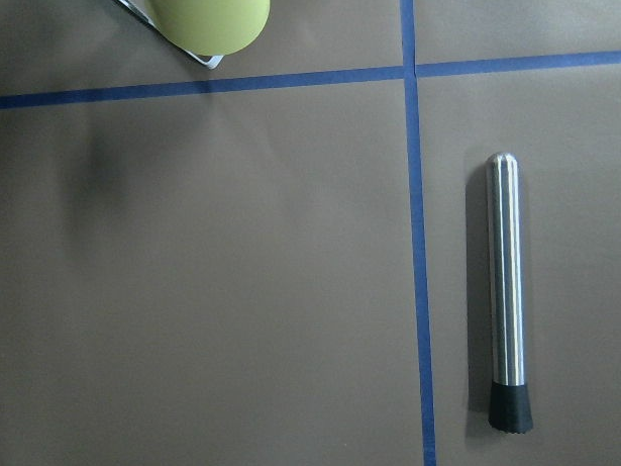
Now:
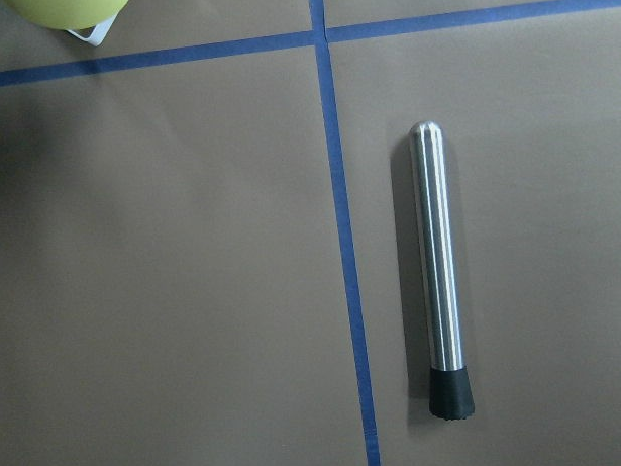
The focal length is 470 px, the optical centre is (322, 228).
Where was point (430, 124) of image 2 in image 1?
[507, 155]
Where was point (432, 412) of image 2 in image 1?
[491, 425]
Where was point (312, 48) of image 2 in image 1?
[401, 81]
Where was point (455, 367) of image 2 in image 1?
[517, 383]
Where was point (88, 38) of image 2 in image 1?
[207, 62]
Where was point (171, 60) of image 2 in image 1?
[275, 85]
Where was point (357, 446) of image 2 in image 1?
[416, 452]
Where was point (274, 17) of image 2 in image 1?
[369, 52]
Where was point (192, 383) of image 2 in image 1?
[267, 378]
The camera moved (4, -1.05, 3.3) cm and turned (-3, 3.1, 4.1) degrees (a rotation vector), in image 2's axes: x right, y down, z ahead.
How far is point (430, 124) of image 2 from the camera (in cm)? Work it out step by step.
Same point in image 1: (507, 155)
Lens distortion: small
Corrected for the turn = (507, 155) rotated by (3, -3.1, -4.1) degrees = (473, 119)
Parallax in x = 473 - 430 = 43 px
Pixels from centre = 473 - 322 = 151 px
Depth = (focal length × move right - pixels from centre × move ahead) / parallax = (470 × 4 - 151 × 3.3) / 43 = (1880 - 498.3) / 43 = 1381.7 / 43 = 32.1 cm
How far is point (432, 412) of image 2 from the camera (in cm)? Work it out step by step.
Same point in image 1: (491, 425)
Lens distortion: small
Corrected for the turn = (491, 425) rotated by (3, -3.1, -4.1) degrees = (472, 382)
Parallax in x = 472 - 432 = 40 px
Pixels from centre = 472 - 322 = 150 px
Depth = (focal length × move right - pixels from centre × move ahead) / parallax = (470 × 4 - 150 × 3.3) / 40 = (1880 - 495) / 40 = 1385 / 40 = 34.6 cm
